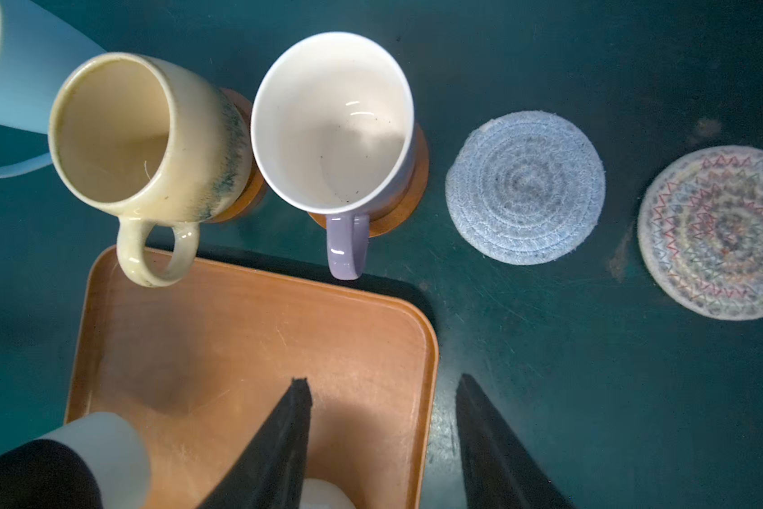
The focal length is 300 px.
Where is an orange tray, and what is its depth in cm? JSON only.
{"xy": [192, 353], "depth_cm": 25.9}
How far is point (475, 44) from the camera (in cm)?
24.1
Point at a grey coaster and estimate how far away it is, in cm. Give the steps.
Location: (526, 177)
Edge pixels: (489, 256), (566, 120)
Size in the image = sqrt((566 - 489)^2 + (256 - 120)^2) = 156 px
True size: about 11.0 cm
Distance from the camera = focal length * true size / size in the image = 300 * 11.0 / 156 = 21.2 cm
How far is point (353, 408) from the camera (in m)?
0.24
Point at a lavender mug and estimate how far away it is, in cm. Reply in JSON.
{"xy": [333, 101], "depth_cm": 20.5}
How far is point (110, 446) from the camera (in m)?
0.18
